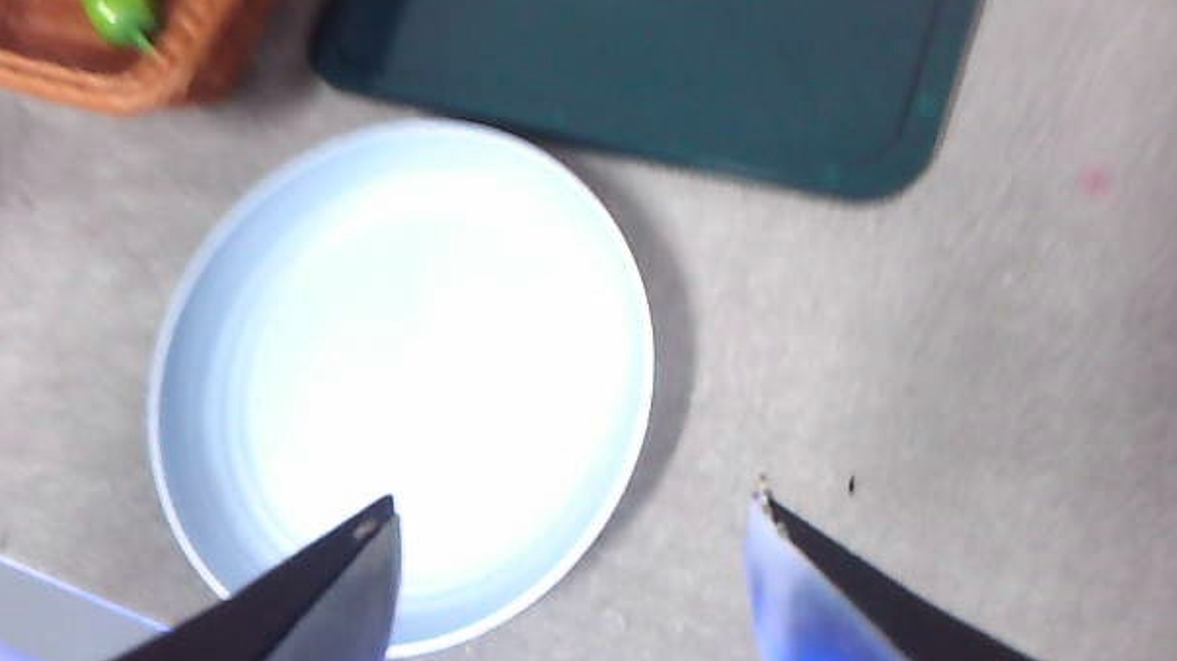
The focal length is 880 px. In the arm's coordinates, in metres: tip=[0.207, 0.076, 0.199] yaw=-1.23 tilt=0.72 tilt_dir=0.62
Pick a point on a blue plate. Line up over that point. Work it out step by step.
Blue plate: pixel (406, 373)
Spot straight below the gripper: (702, 604)
Gap right in the picture ≈ -0.113 m
Gap up in the picture ≈ 0.087 m
Picture right, in the arm's axes = (cos(yaw), sin(yaw)) = (cos(-1.23), sin(-1.23)) = (0.334, -0.942)
Picture up, in the arm's axes = (-sin(yaw), cos(yaw)) = (0.942, 0.334)
Move = gap right × picture right + gap up × picture up = -0.113 × (0.334, -0.942) + 0.087 × (0.942, 0.334) = (0.044, 0.136) m
Goal = tip + move = (0.207, 0.076) + (0.044, 0.136) = (0.251, 0.212) m
Length of the move = √(0.044² + 0.136²) = 0.143 m
Lined up already (within 0.02 m)? 0.143 ≥ 0.02, so no
